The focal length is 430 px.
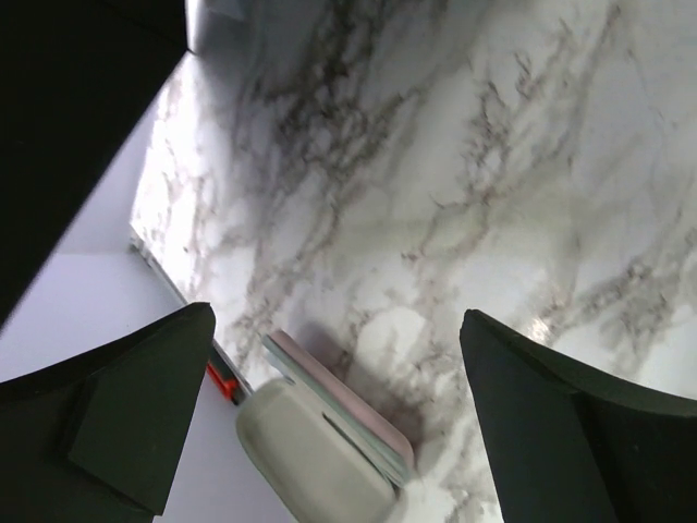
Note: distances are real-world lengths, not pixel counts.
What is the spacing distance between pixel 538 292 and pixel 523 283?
0.47 inches

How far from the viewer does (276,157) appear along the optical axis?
0.462 meters

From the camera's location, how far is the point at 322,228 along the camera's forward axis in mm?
421

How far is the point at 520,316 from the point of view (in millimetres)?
300

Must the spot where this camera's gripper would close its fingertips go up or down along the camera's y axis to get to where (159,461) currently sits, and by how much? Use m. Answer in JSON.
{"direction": "down", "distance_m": 0.031}

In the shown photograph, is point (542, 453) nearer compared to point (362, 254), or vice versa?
point (542, 453)

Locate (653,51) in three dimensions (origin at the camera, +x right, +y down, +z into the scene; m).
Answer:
(0.176, -0.125, 0.245)

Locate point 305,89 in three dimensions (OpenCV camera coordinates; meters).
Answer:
(-0.047, -0.179, 0.430)

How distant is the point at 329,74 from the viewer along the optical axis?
1.340 feet

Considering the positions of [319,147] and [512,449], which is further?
[319,147]

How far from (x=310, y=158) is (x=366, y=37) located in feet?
0.396

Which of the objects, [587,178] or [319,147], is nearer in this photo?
[587,178]

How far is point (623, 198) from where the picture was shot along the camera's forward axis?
25.7cm

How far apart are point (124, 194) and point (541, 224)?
2.107 ft

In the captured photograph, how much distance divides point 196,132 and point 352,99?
271mm

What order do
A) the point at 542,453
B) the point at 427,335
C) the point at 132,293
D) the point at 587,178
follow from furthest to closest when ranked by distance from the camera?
the point at 132,293, the point at 427,335, the point at 587,178, the point at 542,453

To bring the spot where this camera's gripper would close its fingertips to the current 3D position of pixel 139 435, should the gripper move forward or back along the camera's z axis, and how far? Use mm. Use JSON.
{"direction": "back", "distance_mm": 51}

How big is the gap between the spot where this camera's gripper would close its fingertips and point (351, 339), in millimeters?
258

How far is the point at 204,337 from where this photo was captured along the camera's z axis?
0.458ft

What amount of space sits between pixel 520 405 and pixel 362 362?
30.5cm

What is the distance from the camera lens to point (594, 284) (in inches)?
10.62

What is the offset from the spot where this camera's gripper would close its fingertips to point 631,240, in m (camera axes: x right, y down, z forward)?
(0.176, -0.035, 0.107)

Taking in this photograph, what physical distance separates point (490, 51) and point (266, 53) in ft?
0.868

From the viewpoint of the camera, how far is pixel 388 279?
373 millimetres

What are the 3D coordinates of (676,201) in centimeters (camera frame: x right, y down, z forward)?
(18.6, -3.8, 24.1)

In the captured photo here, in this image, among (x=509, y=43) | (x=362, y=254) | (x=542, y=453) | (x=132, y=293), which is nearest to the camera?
(x=542, y=453)

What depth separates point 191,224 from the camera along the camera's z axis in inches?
22.85
